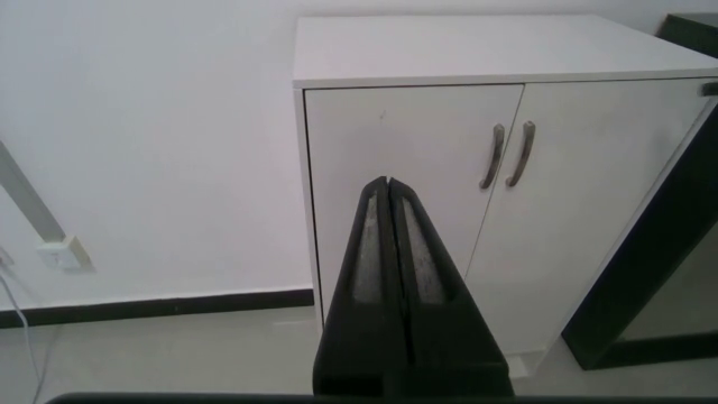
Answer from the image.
The estimated depth of the spot at pixel (503, 19) from the camera is 22.3 in.
How much farther the spot at pixel (274, 295) is than the spot at pixel (669, 109) from the camera: 20.7 in.
The picture puts the spot at pixel (457, 216) at a depth of 19.8 in.
The z-distance from the camera to the spot at pixel (525, 63) is 15.9 in.
Checking the spot at pixel (315, 203) against the spot at pixel (29, 199), the farther from the camera turns out to be the spot at pixel (29, 199).
Between the spot at pixel (457, 216) and the spot at pixel (503, 19), the distance is 12.7 in.
